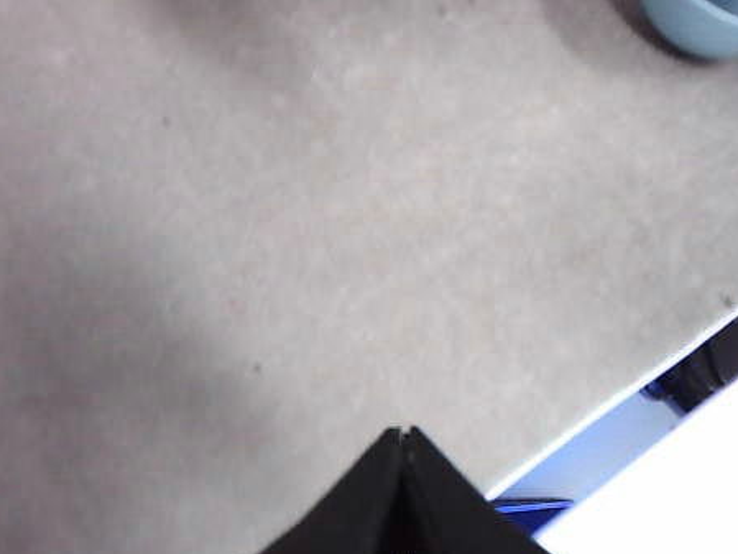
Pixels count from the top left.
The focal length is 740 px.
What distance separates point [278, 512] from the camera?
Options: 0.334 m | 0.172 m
0.334 m
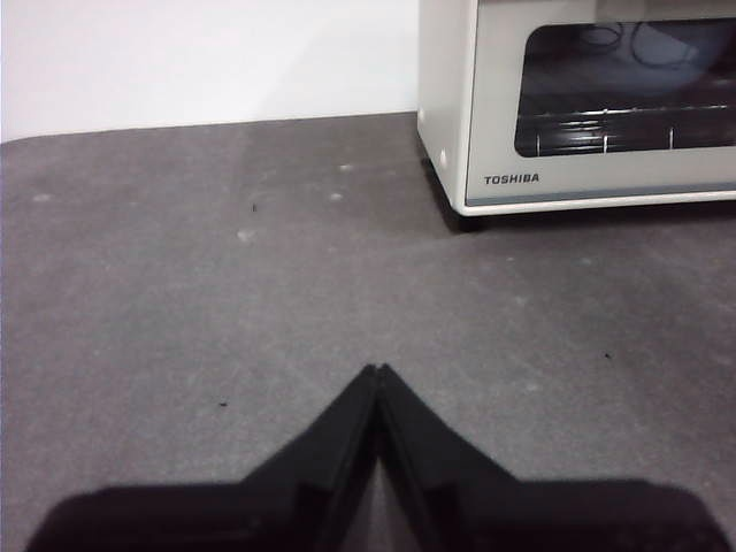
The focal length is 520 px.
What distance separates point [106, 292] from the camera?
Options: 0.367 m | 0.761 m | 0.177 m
0.367 m
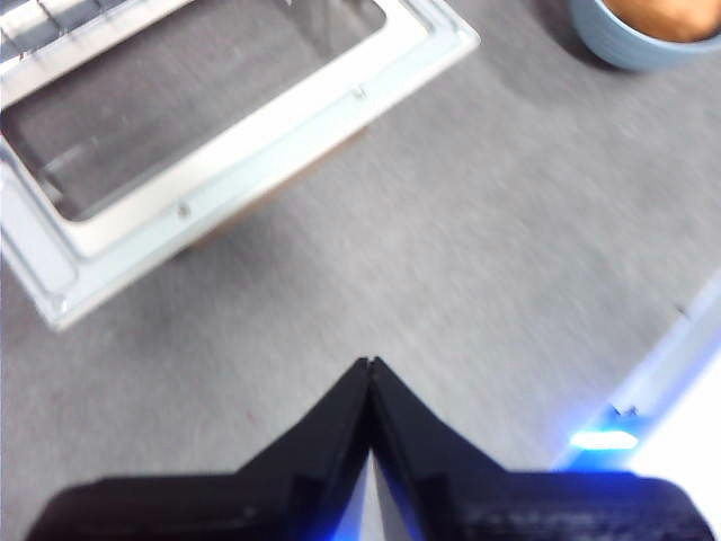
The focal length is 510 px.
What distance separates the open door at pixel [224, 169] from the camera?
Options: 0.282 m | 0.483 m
0.282 m
